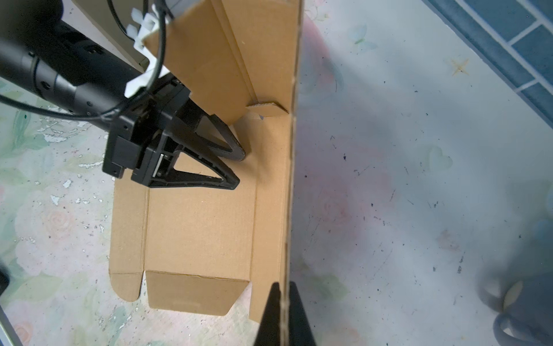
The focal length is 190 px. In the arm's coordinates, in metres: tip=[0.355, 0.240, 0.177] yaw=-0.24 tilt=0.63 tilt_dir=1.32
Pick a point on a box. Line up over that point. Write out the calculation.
Box: at (206, 240)
Spot straight below the gripper: (279, 243)
Gap right in the picture ≈ -0.087 m
Gap up in the picture ≈ 0.006 m
Picture right, in the arm's axes = (cos(yaw), sin(yaw)) = (cos(-0.24), sin(-0.24)) = (0.971, -0.238)
Picture up, in the arm's axes = (-sin(yaw), cos(yaw)) = (0.238, 0.971)
Move = gap right × picture right + gap up × picture up = -0.087 × (0.971, -0.238) + 0.006 × (0.238, 0.971) = (-0.083, 0.027) m
Goal = tip + move = (0.355, 0.240) + (-0.083, 0.027) = (0.272, 0.267) m
Length of the move = √((-0.083)² + 0.027²) = 0.087 m
Already lined up (within 0.02 m)? 0.087 ≥ 0.02, so no
